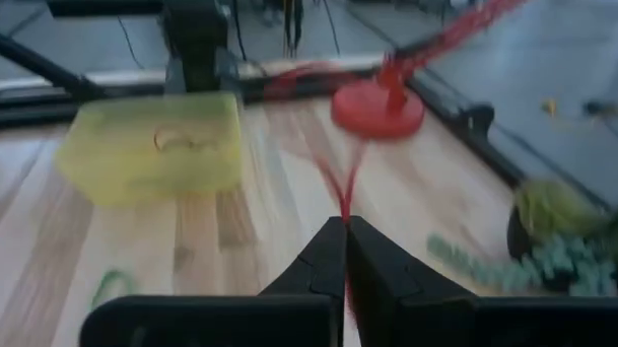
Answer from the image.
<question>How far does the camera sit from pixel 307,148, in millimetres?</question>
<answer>468 mm</answer>
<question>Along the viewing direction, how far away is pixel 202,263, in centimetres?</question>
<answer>32 cm</answer>
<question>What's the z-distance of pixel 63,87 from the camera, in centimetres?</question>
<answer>46 cm</answer>
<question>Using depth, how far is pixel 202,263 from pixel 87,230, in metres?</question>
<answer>0.13 m</answer>
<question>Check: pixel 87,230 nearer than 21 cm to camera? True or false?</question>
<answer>False</answer>
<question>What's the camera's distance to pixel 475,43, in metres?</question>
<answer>3.41 m</answer>
